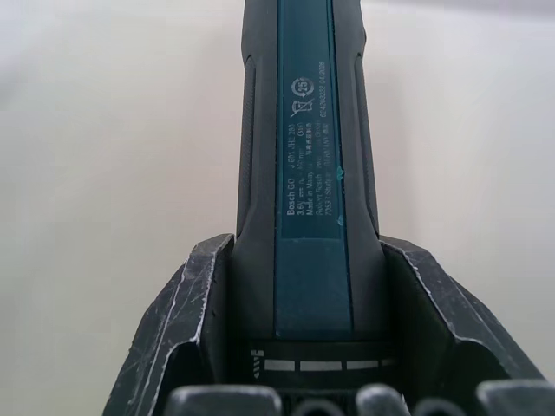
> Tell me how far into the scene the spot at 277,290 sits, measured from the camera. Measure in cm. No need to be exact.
7 cm.
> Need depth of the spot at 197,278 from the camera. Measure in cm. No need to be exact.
7 cm.
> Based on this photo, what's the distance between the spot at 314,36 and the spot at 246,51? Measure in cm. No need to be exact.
2 cm.
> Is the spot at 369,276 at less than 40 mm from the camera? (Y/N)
N.
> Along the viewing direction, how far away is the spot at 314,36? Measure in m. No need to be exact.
0.09 m.
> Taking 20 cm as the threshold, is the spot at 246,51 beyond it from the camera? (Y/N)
N.
